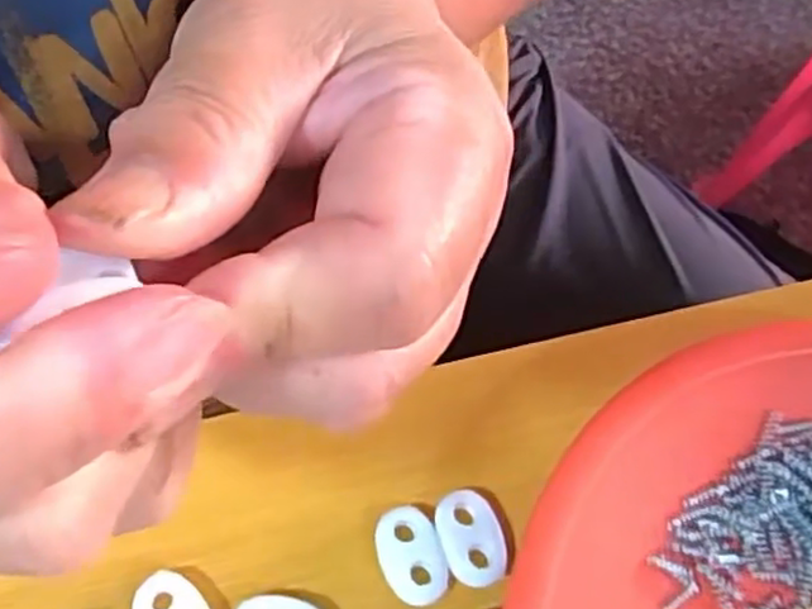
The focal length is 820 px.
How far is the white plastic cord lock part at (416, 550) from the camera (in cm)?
19.8
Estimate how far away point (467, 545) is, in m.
0.198
